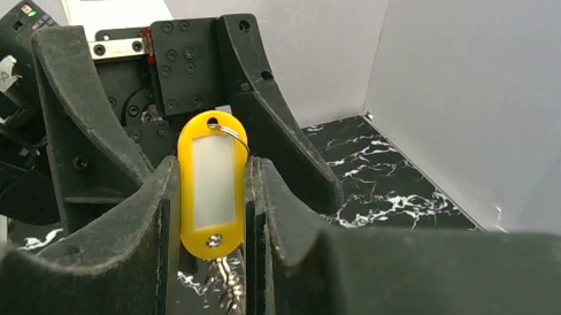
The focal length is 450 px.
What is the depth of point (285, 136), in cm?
21.2
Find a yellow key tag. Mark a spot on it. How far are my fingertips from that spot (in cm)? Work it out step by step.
Where the fingertips would meet: at (217, 164), depth ≈ 14.9 cm
Yellow key tag: at (212, 201), depth ≈ 13.7 cm
Ahead = object depth - fingertip depth = 13.7 - 14.9 = -1.2 cm
Right of the fingertips ≈ -0.1 cm
Down from the fingertips ≈ 1.0 cm
Straight-line distance = √(ahead² + right² + down²) = √((-1.2)² + (-0.1)² + 1.0²) = 1.6 cm
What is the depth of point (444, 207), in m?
0.782
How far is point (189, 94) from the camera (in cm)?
23.9
